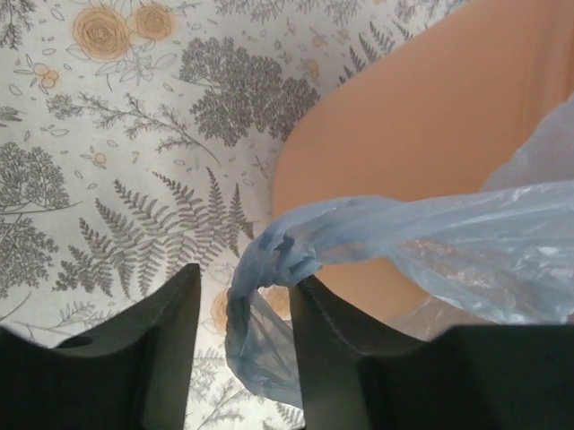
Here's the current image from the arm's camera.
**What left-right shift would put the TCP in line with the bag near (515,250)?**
76 millimeters right

